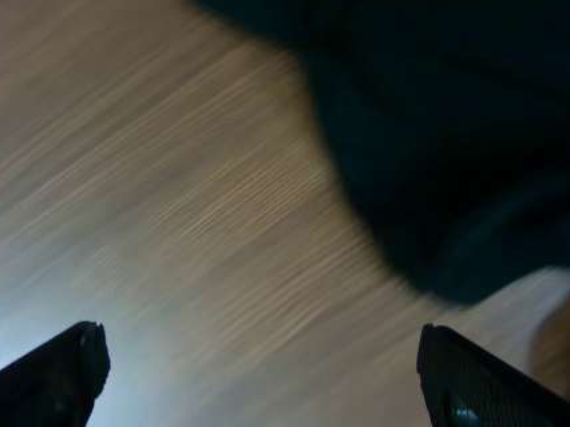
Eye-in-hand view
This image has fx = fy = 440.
Operator: Tell me how much farther the gripper must advance to line up with the dark fabric near (497, 56). Report lengths in millimetres. Tell me briefly.
Robot: About 151 millimeters.
Operator: Which side of the fingers is the dark fabric near (497, 56) on, and how far over in millimetres? Tell me briefly.
Robot: 116 millimeters right, roughly.
Operator: how much up/down does the arm need to go, in the tool frame, to face the dark fabric near (497, 56) straight on
Report lengths in millimetres. Tell me briefly.
Robot: Just 40 millimeters up.
